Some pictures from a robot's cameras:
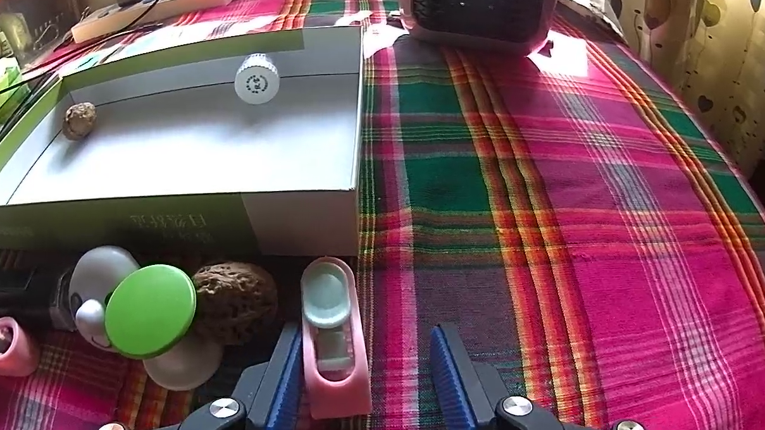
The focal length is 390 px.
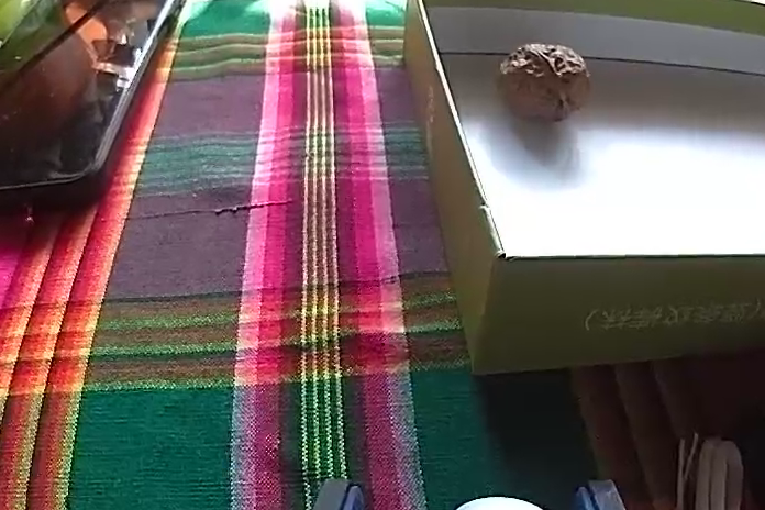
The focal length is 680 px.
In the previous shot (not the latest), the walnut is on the left.
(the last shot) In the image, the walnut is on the right.
